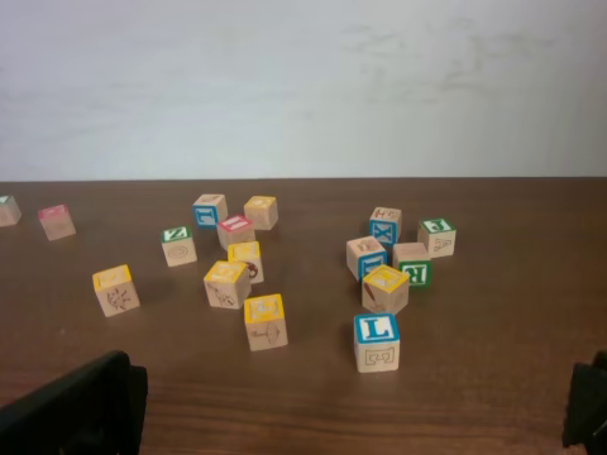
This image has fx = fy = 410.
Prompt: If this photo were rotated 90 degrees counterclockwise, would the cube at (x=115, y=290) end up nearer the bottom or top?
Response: bottom

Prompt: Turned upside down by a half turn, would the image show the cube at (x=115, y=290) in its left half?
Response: no

